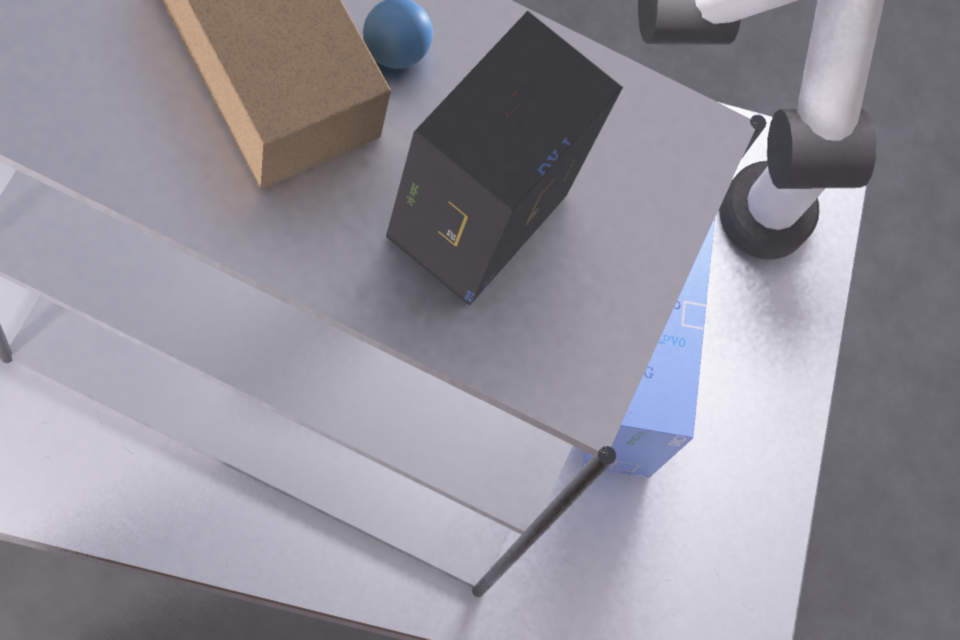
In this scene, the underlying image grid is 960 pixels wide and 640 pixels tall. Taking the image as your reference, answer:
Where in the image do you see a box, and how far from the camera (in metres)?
[499,156], 0.890 metres

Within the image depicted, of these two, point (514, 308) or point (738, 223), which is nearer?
point (514, 308)

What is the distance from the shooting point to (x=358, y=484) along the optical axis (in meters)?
1.518

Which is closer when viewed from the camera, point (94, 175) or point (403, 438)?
point (94, 175)

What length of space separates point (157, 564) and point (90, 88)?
1.869 ft

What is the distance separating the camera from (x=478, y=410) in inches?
50.54

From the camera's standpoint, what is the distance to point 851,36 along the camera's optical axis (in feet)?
4.666

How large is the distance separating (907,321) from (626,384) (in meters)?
1.457

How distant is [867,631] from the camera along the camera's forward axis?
225.5cm

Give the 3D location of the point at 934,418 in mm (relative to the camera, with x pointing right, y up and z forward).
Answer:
(621, -135, 2359)

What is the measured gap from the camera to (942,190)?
2466mm

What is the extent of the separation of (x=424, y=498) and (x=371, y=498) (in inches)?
1.85

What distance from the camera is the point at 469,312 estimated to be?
40.56 inches

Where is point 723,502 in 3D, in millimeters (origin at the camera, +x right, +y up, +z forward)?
(222, -167, 1575)

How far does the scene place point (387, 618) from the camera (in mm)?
1500

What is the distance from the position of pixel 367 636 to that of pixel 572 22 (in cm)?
91.6

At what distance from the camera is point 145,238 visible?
50.65 inches

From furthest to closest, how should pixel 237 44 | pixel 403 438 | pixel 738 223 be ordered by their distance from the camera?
pixel 738 223, pixel 403 438, pixel 237 44
